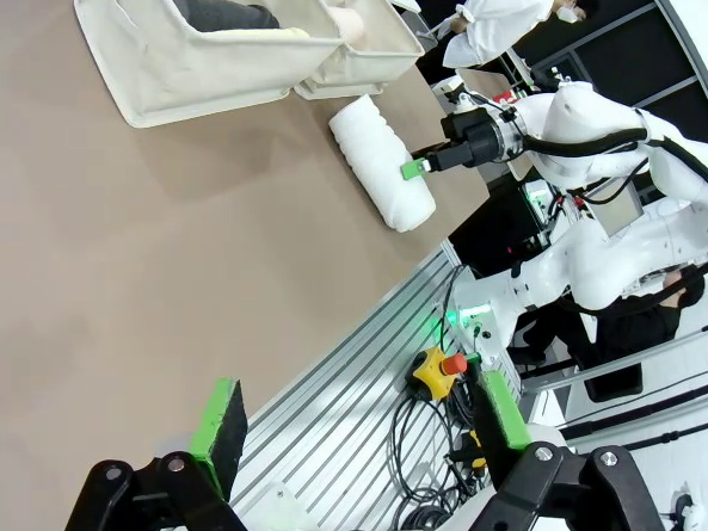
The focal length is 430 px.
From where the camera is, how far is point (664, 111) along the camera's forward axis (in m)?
3.41

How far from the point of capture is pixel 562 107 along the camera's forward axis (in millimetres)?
541

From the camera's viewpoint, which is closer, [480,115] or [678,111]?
[480,115]

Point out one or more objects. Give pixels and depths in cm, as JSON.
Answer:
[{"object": "table", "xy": [117, 251], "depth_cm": 35.0}]

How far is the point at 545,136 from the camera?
0.60m

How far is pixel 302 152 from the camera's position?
592 mm

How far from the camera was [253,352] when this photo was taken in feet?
1.38

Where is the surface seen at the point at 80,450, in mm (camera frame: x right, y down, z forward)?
(-210, 142, 264)

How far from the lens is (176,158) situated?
43.2cm

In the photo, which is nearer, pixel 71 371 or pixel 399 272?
pixel 71 371

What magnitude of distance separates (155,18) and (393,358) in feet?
2.23

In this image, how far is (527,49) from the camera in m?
3.88

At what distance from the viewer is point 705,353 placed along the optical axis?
8.359ft

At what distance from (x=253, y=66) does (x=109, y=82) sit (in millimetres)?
162

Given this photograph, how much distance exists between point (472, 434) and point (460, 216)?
47.4 cm

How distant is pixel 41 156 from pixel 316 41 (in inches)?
13.14

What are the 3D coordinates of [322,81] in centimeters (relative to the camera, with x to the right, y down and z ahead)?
(-4.7, -28.0, 62.0)

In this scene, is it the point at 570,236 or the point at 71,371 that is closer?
the point at 71,371
